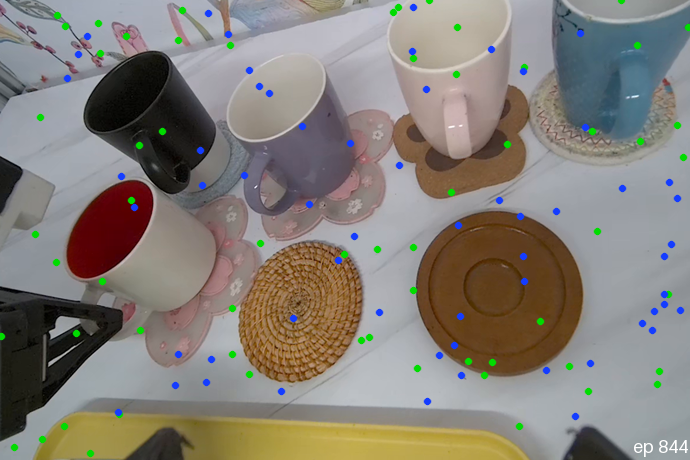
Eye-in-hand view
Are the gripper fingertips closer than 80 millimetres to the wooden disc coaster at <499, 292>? No
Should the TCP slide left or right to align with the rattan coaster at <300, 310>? left
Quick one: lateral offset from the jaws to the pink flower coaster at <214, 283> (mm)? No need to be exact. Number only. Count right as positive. -138
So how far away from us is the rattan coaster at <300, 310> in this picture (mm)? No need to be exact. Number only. 315
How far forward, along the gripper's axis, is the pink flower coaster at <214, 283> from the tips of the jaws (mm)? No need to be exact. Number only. 236
